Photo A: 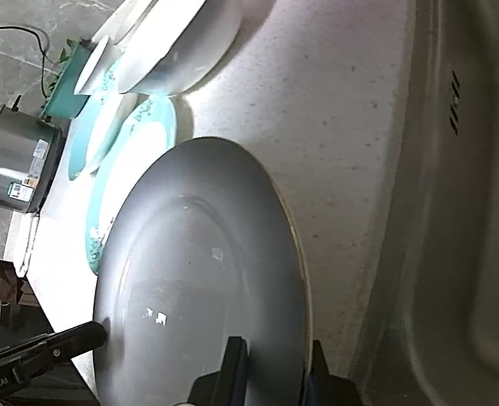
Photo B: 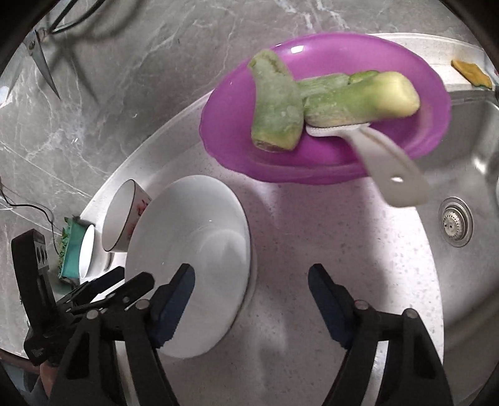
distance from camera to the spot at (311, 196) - 16.5 cm.
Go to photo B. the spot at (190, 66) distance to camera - 18.0 cm.
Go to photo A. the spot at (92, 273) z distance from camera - 34.5 cm.
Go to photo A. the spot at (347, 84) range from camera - 16.7 cm.
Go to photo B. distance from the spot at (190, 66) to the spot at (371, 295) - 30.7 cm.
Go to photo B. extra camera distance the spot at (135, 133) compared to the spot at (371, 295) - 14.1 cm.
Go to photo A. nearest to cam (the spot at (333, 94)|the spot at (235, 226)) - The spot at (235, 226).
